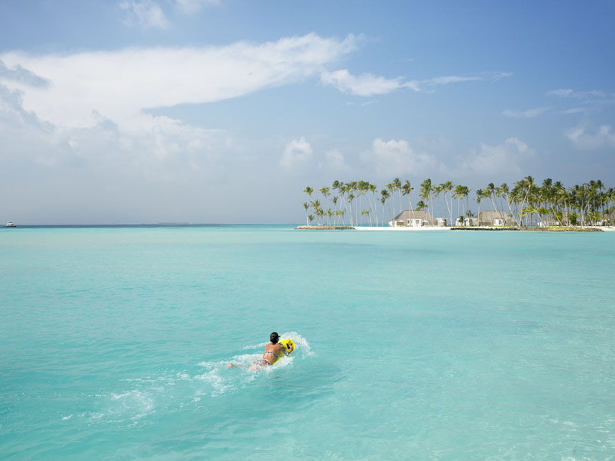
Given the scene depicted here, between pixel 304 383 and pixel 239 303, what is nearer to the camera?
pixel 304 383

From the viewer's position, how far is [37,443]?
659cm

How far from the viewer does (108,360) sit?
1067 centimetres

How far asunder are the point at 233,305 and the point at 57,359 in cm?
796

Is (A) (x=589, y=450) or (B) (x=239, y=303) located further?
(B) (x=239, y=303)

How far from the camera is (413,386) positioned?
9.02 metres

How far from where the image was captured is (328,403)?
8.10 meters

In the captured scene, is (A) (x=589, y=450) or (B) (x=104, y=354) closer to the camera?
(A) (x=589, y=450)

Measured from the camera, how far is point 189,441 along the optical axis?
21.8ft

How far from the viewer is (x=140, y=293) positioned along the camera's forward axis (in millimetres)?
20927

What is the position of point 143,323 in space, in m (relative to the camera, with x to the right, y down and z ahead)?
(-5.88, 3.33, 14.81)

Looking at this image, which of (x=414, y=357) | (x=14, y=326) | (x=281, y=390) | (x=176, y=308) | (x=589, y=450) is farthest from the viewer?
(x=176, y=308)

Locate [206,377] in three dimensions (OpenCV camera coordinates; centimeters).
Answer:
(-232, 337, 953)

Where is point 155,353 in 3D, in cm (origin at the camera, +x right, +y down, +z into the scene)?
(-414, 337, 1129)

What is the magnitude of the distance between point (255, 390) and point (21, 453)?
13.4ft

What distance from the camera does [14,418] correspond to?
24.4 ft

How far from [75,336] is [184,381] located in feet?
19.1

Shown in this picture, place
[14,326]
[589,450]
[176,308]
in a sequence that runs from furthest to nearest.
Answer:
[176,308] > [14,326] > [589,450]

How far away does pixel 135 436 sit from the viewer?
678 cm

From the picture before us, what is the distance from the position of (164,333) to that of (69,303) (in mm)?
7666

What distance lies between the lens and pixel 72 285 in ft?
77.2

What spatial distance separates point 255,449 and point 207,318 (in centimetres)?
954

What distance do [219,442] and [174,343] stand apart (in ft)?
20.0
